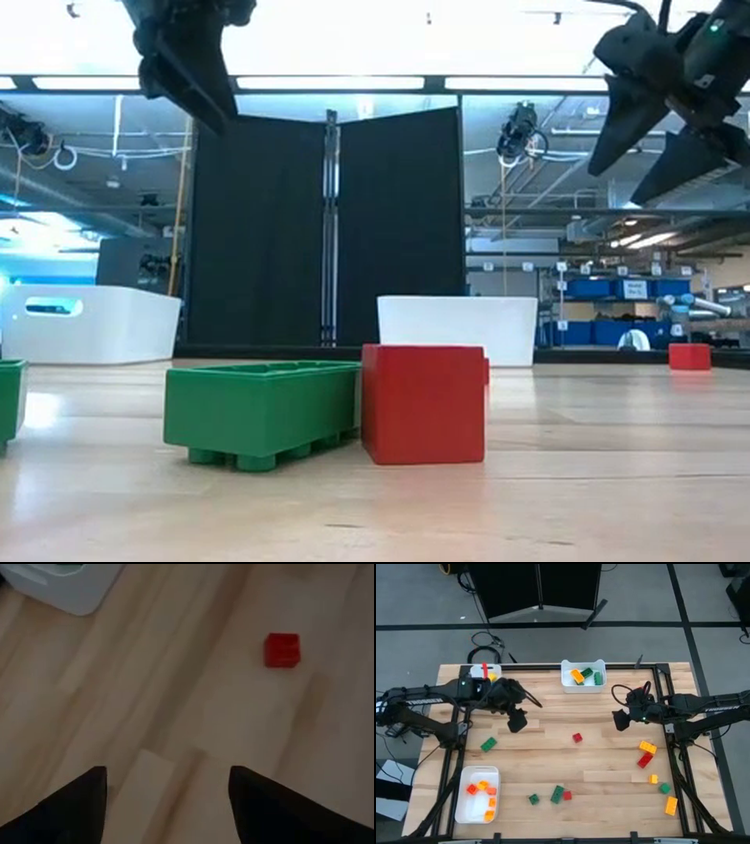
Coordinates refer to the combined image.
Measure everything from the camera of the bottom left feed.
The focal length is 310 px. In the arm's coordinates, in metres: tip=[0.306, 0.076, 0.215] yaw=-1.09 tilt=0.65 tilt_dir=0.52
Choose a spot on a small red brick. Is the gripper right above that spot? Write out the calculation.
Small red brick: pixel (282, 650)
Spot straight below the gripper: (161, 810)
Gap right in the image: about 0.132 m
Gap up in the image: about 0.165 m
Image right, in the arm's axes = (cos(yaw), sin(yaw)) = (cos(-1.09), sin(-1.09)) = (0.462, -0.887)
Image up, in the arm's axes = (-sin(yaw), cos(yaw)) = (0.887, 0.462)
Move = gap right * image right + gap up * image up = 0.132 * (0.462, -0.887) + 0.165 * (0.887, 0.462) = (0.207, -0.041) m
Goal = tip + move = (0.306, 0.076) + (0.207, -0.041) = (0.513, 0.035) m
Distance to move = sqrt(0.207^2 + (-0.041)^2) = 0.211 m
Lined up (within 0.02 m)? 0.211 >= 0.02, so no
